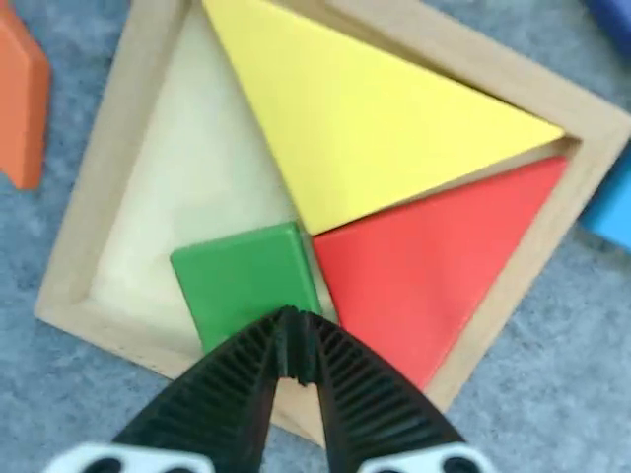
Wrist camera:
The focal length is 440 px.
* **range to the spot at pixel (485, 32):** 0.112 m
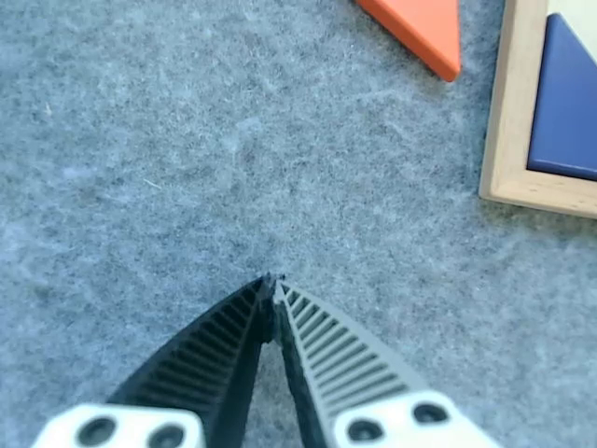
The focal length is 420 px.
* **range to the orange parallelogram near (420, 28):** 0.124 m
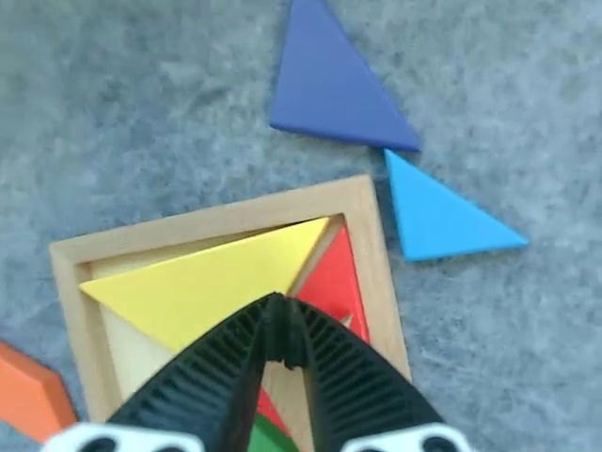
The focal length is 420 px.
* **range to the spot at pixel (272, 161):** 0.142 m
